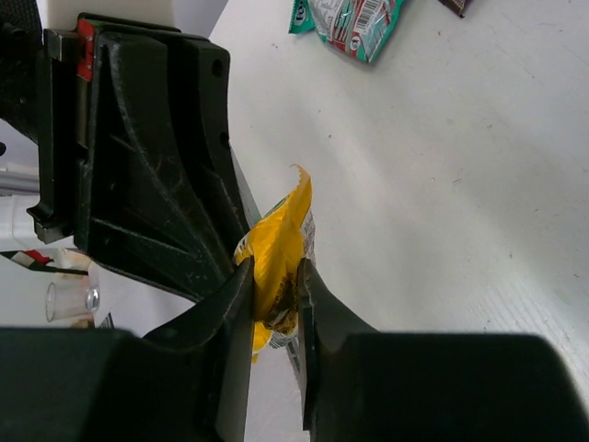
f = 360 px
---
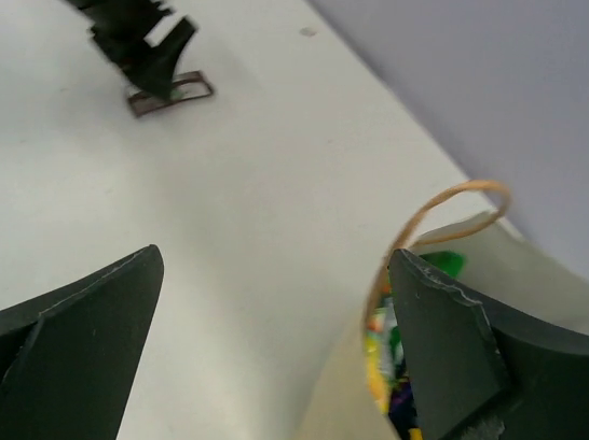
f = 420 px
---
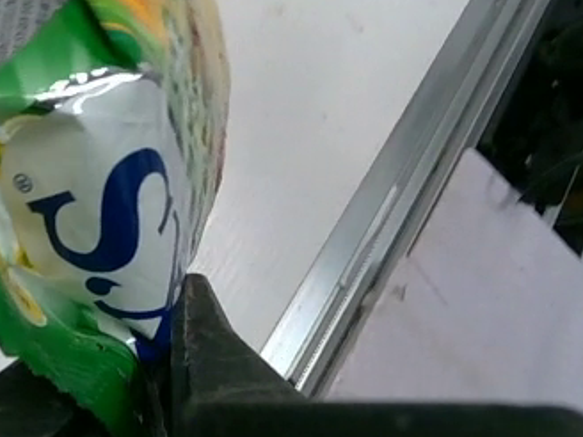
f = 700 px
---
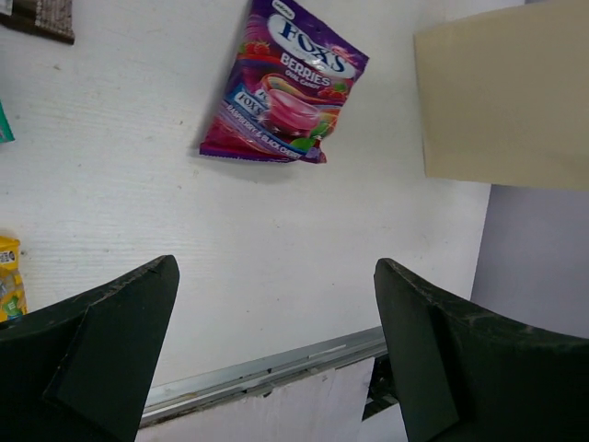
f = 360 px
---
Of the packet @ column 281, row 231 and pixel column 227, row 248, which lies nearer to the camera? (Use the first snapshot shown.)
the packet @ column 281, row 231
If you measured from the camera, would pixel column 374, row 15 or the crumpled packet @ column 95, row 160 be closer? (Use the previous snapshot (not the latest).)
the crumpled packet @ column 95, row 160
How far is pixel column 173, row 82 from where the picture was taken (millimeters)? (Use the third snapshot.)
about 92 mm
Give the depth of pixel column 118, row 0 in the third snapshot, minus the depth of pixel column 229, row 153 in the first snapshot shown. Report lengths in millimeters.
-90 mm
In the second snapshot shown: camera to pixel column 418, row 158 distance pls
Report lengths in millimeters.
about 679 mm
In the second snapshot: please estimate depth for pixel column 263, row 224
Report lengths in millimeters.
about 569 mm
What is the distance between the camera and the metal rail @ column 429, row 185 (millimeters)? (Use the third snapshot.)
about 441 mm
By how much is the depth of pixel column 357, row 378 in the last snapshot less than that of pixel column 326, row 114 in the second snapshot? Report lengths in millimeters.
151 mm
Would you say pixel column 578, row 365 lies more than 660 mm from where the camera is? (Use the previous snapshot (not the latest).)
no
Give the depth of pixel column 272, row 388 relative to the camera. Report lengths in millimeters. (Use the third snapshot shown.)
about 85 mm
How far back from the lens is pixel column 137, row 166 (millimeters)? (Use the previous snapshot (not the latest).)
about 85 mm
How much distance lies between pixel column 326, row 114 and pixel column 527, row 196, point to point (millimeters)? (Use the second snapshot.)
about 330 mm
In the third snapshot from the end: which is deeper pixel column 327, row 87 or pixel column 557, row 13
pixel column 327, row 87
